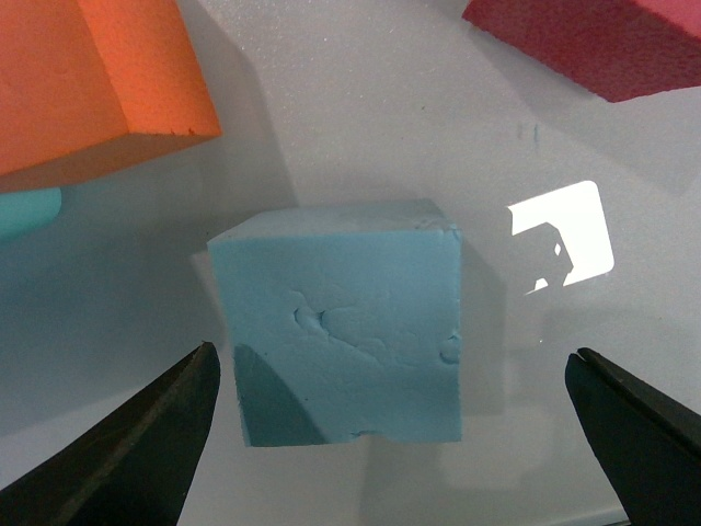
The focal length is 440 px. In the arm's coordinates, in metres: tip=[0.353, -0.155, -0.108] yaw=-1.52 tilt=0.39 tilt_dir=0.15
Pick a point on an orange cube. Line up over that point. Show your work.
Orange cube: pixel (88, 78)
Going straight down, the gripper lands at: (386, 353)
Gap right in the image ~ -0.074 m
Gap up in the image ~ 0.064 m
Image right, in the arm's axes = (cos(yaw), sin(yaw)) = (cos(-1.52), sin(-1.52)) = (0.051, -0.999)
Image up, in the arm's axes = (-sin(yaw), cos(yaw)) = (0.999, 0.051)
Move = gap right * image right + gap up * image up = -0.074 * (0.051, -0.999) + 0.064 * (0.999, 0.051) = (0.060, 0.077) m
Goal = tip + move = (0.353, -0.155) + (0.060, 0.077) = (0.413, -0.078) m
Distance to move = sqrt(0.060**2 + 0.077**2) = 0.098 m
Lined up before the move (within 0.02 m)? 0.098 >= 0.02, so no
